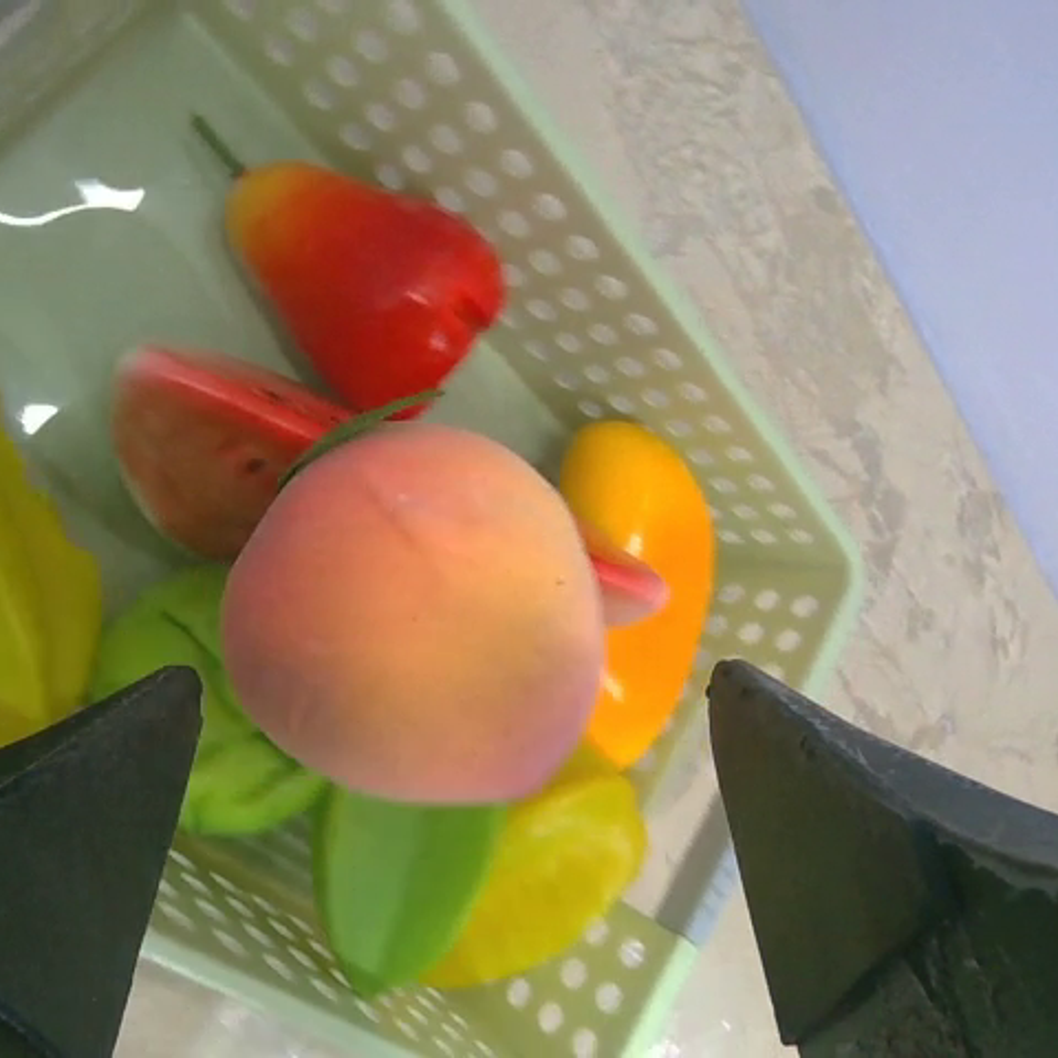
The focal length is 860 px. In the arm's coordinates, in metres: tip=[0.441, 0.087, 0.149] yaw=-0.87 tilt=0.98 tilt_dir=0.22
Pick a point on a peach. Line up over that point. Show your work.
Peach: at (413, 633)
Going straight down, the gripper lands at: (432, 675)
Gap right in the picture ≈ -0.004 m
Gap up in the picture ≈ 0.008 m
Picture right, in the arm's axes = (cos(yaw), sin(yaw)) = (cos(-0.87), sin(-0.87)) = (0.645, -0.764)
Picture up, in the arm's axes = (-sin(yaw), cos(yaw)) = (0.764, 0.645)
Move = gap right × picture right + gap up × picture up = -0.004 × (0.645, -0.764) + 0.008 × (0.764, 0.645) = (0.004, 0.008) m
New position = tip + move = (0.441, 0.087) + (0.004, 0.008) = (0.445, 0.095) m
Distance to move = √(0.004² + 0.008²) = 0.009 m
Lined up already (within 0.02 m)? 0.009 < 0.02, so yes
